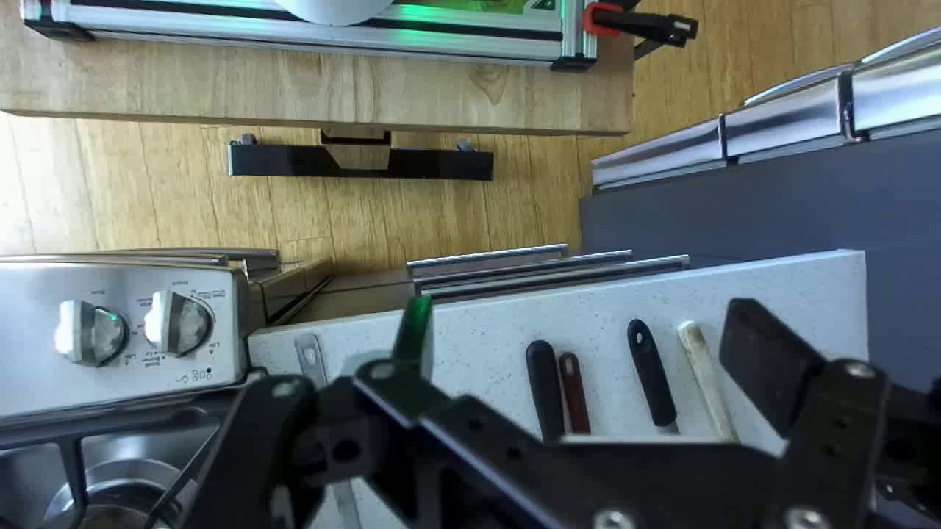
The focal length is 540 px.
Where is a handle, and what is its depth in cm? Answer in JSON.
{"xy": [645, 353], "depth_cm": 56.1}
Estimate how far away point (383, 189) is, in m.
1.368
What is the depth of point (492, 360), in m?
0.553
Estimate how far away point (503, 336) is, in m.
0.553
